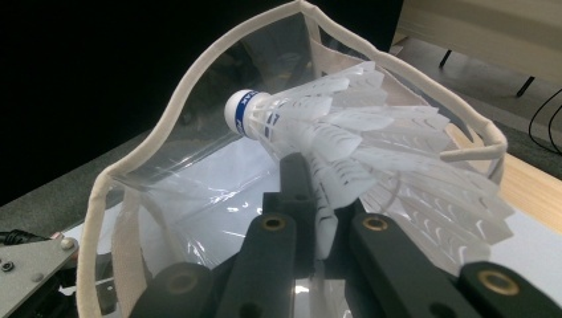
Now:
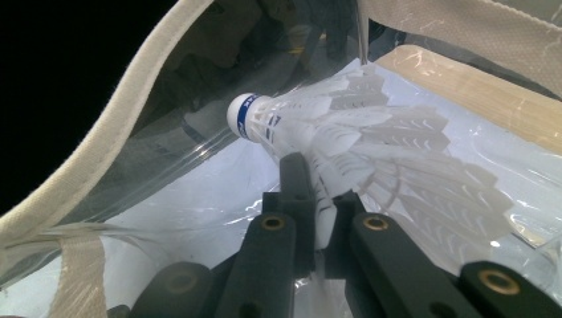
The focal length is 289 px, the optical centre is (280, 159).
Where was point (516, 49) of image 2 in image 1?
[392, 97]
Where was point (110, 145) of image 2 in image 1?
[165, 131]
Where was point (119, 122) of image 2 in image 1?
[170, 120]
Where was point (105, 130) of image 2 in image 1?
[163, 123]
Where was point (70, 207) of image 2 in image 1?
[147, 158]
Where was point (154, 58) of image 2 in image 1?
[186, 88]
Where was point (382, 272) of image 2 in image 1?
on the gripper
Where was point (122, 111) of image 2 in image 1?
[171, 115]
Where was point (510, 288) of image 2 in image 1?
on the gripper
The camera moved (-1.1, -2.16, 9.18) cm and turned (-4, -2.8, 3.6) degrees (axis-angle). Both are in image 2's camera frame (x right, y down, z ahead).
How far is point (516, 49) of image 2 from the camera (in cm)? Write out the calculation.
In image 1: (392, 97)
Lens distortion: small
With the camera's turn undone = (392, 97) rotated by (4, 2.8, -3.6) degrees = (406, 66)
Parallax in x = 406 − 516 = -110 px
Pixels from centre = 406 − 280 = 126 px
Depth = (focal length × move right − pixels from centre × move ahead) ÷ parallax = (289 × (-1.1) − 126 × 9.18) ÷ (-110) = (-317.9 − 1156.68) ÷ (-110) = -1474.58 ÷ (-110) = 13.4 cm
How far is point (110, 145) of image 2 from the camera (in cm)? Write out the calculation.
In image 1: (165, 131)
Lens distortion: small
With the camera's turn undone = (165, 131) rotated by (4, 2.8, -3.6) degrees = (178, 118)
Parallax in x = 178 − 110 = 68 px
Pixels from centre = 178 − 280 = -102 px
Depth = (focal length × move right − pixels from centre × move ahead) ÷ parallax = (289 × (-1.1) − (-102) × 9.18) ÷ 68 = (-317.9 − (-936.36)) ÷ 68 = 618.46 ÷ 68 = 9.1 cm
